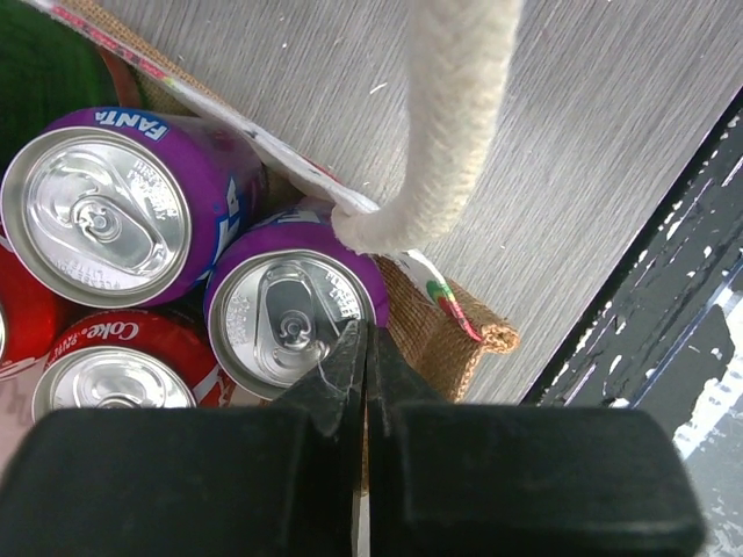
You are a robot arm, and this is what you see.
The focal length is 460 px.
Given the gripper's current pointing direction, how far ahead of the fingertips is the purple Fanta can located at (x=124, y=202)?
2.0cm.
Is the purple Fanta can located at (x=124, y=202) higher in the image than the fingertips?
Yes.
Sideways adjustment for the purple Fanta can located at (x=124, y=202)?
Left by 7.1cm.
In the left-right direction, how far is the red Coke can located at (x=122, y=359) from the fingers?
Left by 7.8cm.
